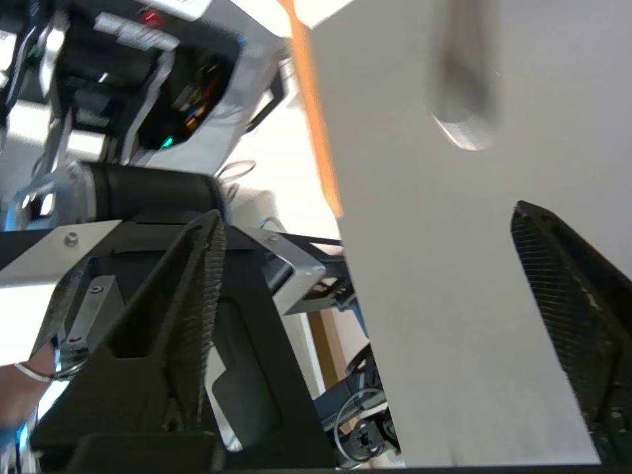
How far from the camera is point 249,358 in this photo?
42.3 cm

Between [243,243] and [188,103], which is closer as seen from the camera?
[243,243]

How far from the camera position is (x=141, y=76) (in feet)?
2.26

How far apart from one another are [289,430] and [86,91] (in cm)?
60.6

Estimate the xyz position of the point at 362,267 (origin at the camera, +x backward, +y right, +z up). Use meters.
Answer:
(-0.202, 0.022, -0.015)

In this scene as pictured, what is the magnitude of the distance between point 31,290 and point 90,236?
68mm

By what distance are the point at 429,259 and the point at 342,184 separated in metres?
0.06

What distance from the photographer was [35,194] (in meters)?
0.66

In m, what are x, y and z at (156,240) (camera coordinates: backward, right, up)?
(-0.425, -0.157, -0.004)

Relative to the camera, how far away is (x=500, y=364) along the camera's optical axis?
16.3cm

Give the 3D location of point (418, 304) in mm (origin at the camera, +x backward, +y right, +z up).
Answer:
(-184, 45, -30)

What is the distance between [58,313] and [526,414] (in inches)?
15.72

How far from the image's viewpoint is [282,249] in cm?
53.4

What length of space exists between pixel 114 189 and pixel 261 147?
986 millimetres

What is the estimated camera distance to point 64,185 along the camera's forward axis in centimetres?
48.3

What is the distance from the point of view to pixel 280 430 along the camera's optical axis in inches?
15.07

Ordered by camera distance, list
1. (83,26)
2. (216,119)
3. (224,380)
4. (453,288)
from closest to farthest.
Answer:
(453,288) < (224,380) < (83,26) < (216,119)

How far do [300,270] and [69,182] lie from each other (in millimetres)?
276

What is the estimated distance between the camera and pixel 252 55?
0.65m

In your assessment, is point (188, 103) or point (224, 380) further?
point (188, 103)

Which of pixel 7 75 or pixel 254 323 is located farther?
pixel 7 75

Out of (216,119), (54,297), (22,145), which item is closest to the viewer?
(54,297)

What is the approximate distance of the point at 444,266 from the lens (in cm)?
18.2
